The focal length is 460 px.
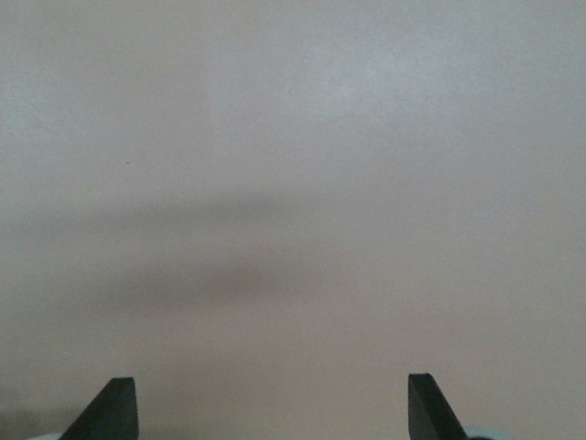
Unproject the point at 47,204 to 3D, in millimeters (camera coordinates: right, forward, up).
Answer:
(-319, 604, 20)

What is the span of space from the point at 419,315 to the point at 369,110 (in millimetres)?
280

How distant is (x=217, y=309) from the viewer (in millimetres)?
625

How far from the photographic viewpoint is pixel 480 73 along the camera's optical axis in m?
0.56

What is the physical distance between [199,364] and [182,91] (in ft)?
1.20

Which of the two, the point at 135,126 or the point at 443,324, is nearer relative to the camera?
the point at 135,126

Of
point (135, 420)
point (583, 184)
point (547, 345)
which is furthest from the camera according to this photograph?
point (547, 345)

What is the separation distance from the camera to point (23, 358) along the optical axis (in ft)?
2.12

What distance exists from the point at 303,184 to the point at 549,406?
0.47 metres

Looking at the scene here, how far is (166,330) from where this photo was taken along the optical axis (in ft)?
2.08

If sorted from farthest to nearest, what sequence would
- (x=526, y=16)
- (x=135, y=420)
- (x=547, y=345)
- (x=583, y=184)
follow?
(x=547, y=345), (x=583, y=184), (x=526, y=16), (x=135, y=420)

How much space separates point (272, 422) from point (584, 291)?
46.3 cm

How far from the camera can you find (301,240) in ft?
1.98

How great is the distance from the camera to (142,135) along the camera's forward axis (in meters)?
0.58

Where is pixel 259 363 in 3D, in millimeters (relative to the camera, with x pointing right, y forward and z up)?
(-46, 638, -197)

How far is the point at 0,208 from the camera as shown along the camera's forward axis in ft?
1.99

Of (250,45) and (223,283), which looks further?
(223,283)

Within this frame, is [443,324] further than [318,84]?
Yes

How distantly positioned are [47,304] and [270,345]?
306mm

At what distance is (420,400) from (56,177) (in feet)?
1.91

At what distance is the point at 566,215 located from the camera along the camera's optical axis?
587 millimetres

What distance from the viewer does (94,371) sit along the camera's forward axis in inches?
25.48

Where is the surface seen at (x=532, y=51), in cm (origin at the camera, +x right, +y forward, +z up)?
(29.4, 55.0, 20.6)
